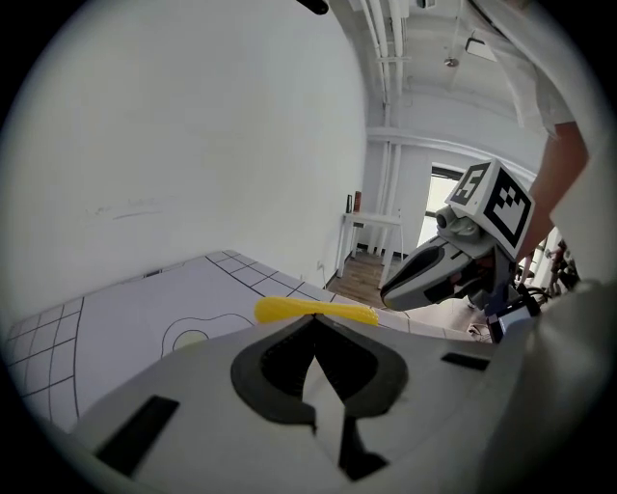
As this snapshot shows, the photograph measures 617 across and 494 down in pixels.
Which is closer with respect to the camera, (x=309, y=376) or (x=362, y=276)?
(x=309, y=376)

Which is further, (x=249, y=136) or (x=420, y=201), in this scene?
(x=420, y=201)

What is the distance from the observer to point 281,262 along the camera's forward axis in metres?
0.65

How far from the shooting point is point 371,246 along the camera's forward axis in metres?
2.42

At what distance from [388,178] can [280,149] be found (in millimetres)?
2163

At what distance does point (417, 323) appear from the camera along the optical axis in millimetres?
191

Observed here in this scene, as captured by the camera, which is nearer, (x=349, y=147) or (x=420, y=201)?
(x=349, y=147)

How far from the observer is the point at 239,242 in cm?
41.8

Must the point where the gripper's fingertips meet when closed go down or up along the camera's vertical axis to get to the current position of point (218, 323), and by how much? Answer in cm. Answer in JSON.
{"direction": "down", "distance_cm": 4.9}

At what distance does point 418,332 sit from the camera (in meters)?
0.17

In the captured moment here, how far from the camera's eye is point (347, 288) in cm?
145.2

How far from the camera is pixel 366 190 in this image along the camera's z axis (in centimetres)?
219.9

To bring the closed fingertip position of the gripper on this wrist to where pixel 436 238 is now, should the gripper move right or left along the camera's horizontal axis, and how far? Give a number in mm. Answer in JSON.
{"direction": "right", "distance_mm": 164}

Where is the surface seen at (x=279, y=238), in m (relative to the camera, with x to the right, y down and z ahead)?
(-0.132, -0.026, 0.596)

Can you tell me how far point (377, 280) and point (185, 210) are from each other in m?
1.86

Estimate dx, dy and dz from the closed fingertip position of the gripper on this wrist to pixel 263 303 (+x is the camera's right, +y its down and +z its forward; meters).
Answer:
(-0.065, 0.018, 0.056)

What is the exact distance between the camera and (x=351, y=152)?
1264 millimetres

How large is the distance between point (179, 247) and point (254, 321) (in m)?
0.26

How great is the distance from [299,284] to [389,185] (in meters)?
2.39

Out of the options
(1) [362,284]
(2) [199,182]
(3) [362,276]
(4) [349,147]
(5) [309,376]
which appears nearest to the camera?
(5) [309,376]

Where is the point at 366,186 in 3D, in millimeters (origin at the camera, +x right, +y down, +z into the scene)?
(907, -948, 2181)

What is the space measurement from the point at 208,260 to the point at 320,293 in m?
0.27

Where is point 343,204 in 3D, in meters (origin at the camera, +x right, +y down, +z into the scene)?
(0.312, -0.390, 1.335)

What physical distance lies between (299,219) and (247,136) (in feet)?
1.40

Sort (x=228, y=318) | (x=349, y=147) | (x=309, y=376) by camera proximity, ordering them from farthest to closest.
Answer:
(x=349, y=147)
(x=228, y=318)
(x=309, y=376)

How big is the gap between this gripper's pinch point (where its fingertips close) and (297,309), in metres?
0.05

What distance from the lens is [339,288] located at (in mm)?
1452
